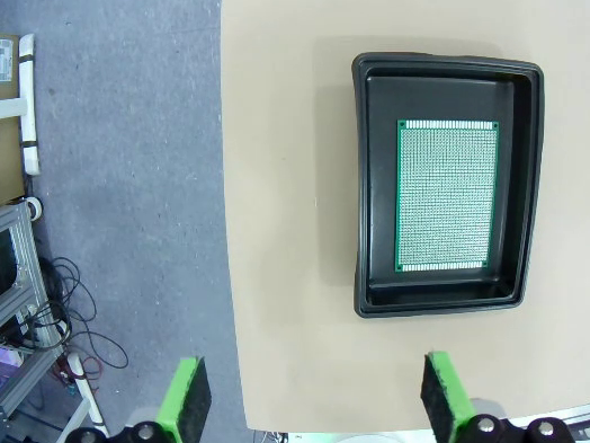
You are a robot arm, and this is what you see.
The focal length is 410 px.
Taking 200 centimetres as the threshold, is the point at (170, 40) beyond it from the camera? No
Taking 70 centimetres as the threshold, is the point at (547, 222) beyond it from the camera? No
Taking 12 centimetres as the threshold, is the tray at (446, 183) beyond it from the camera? Yes
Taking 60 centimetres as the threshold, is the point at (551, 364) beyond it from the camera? No
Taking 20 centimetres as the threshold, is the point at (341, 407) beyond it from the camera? Yes
